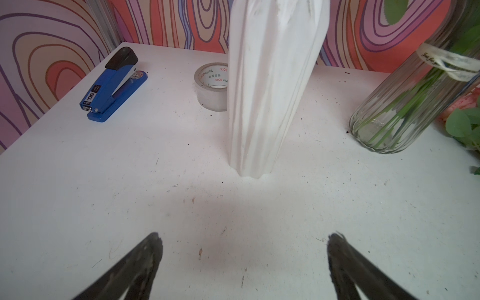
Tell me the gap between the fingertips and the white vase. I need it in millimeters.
126 mm.
